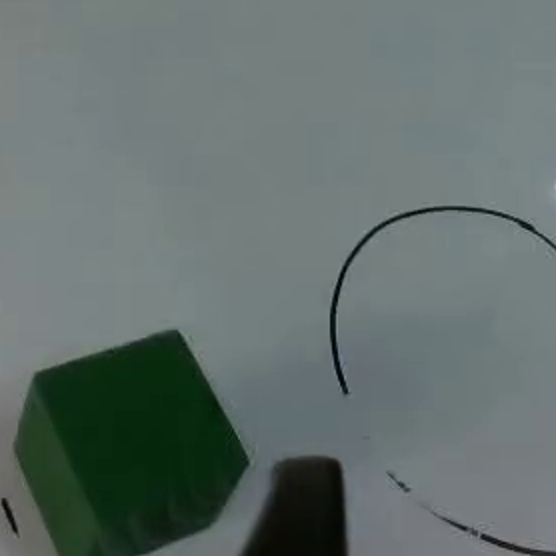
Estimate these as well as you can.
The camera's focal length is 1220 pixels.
Operator: If the circle is nudged a bit to the left in the camera view, does the horizontal gap between it and the green cube seen at (129,451) shrink?
Robot: yes
Operator: Facing the camera, which way do I nudge the green cube seen at (129,451) so it gets nearer the circle, my left or right?
Robot: left
Operator: False or true: the green cube seen at (129,451) is not larger than the circle in real life?
Robot: true
Operator: Which one is the better candidate to cover up the other by being placed over it, the green cube seen at (129,451) or the circle?
Robot: the circle
